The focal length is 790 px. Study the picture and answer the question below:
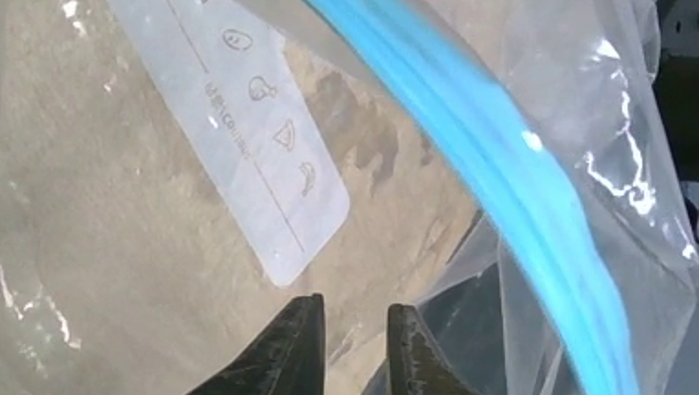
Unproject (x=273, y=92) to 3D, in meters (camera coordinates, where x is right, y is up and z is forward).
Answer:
(-0.021, 0.029, 0.220)

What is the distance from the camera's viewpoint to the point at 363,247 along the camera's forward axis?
25.9cm

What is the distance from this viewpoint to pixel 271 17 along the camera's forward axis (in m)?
0.21

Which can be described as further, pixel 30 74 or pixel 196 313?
pixel 196 313

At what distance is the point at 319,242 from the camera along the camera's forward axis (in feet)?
0.80

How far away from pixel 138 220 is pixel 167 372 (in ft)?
0.14

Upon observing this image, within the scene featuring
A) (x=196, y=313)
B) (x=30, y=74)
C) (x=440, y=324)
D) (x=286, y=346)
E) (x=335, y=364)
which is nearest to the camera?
(x=286, y=346)

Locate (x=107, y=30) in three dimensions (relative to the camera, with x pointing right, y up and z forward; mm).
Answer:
(-54, 38, 180)

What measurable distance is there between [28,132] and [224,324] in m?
0.08

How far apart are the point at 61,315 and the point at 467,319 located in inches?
6.70

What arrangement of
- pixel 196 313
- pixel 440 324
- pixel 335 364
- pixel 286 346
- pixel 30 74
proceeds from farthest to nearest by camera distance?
1. pixel 440 324
2. pixel 335 364
3. pixel 196 313
4. pixel 30 74
5. pixel 286 346

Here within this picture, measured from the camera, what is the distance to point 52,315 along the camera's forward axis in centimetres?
18.0

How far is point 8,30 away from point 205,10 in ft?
0.17

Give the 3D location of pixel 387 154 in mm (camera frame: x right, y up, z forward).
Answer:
(13, 14, 262)

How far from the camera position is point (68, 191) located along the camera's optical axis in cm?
17.9

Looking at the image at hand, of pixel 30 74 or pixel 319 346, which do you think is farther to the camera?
pixel 30 74

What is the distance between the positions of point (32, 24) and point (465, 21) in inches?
6.25

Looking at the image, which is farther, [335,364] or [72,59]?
[335,364]

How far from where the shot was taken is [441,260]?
11.65 inches

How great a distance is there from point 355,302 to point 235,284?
0.05 meters

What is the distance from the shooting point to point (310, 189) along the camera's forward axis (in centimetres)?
23.7

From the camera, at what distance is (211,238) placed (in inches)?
8.35

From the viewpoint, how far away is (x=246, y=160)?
21.6 cm
